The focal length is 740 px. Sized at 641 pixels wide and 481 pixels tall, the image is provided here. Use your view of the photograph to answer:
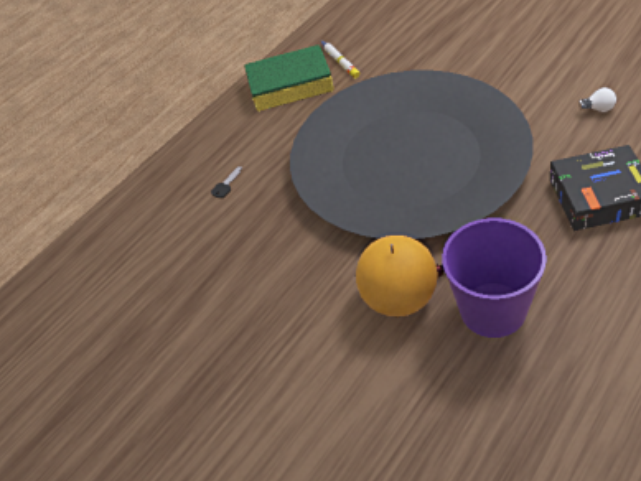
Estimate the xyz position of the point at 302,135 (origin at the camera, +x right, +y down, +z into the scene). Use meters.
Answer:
(-0.020, -0.116, 0.817)

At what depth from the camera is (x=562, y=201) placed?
705 millimetres

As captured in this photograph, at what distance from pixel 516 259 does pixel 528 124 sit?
0.201 meters

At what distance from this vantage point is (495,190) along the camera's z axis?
0.722 m

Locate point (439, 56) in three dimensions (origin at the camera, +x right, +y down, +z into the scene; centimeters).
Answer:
(14.6, -22.6, 89.6)

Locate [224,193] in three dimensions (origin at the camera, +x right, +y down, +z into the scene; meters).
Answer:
(-0.102, -0.051, 0.802)

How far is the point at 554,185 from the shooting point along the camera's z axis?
721 millimetres

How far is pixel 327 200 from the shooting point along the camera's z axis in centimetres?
75.4

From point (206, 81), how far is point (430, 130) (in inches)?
51.30

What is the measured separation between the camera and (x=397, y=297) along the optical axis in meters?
0.620

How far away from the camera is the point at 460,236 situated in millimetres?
619

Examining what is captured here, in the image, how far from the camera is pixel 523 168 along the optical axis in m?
0.728

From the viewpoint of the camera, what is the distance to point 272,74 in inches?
34.71

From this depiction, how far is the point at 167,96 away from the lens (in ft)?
6.522
